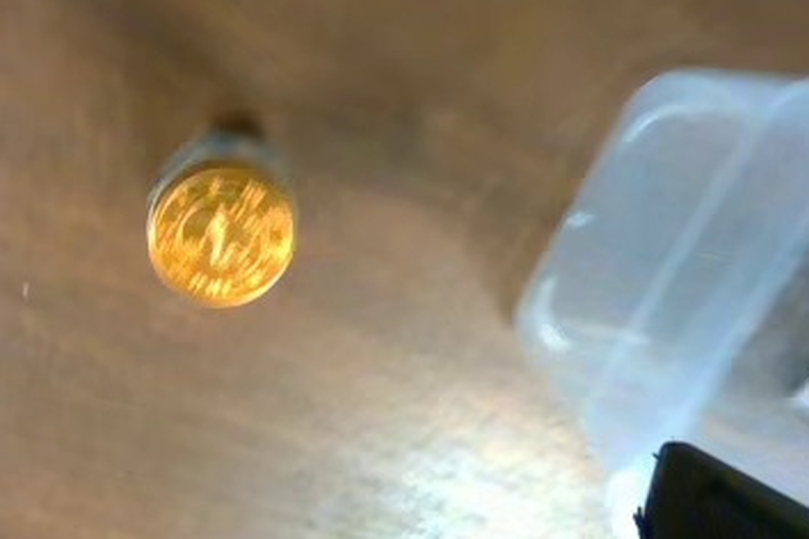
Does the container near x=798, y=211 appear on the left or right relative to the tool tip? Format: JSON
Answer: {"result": "right"}
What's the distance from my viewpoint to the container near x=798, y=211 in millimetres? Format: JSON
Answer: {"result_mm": 273}
